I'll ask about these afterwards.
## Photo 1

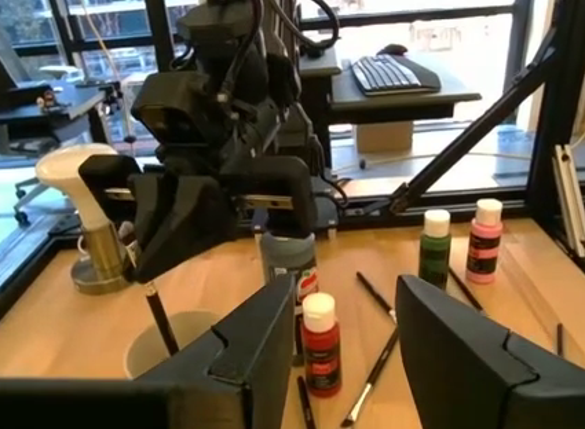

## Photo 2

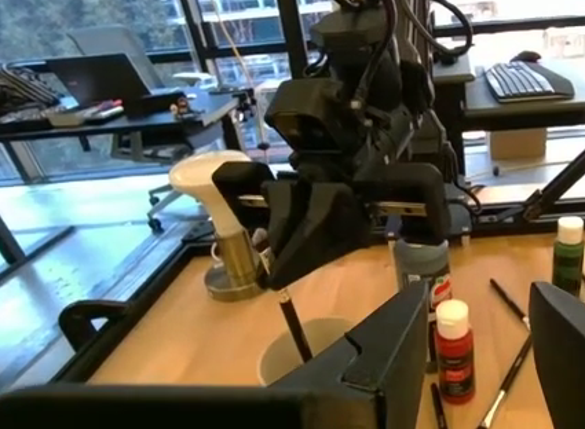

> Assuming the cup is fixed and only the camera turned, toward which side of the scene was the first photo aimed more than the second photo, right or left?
Right.
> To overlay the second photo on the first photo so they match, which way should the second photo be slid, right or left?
Left.
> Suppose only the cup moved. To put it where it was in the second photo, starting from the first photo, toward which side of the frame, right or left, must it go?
Right.
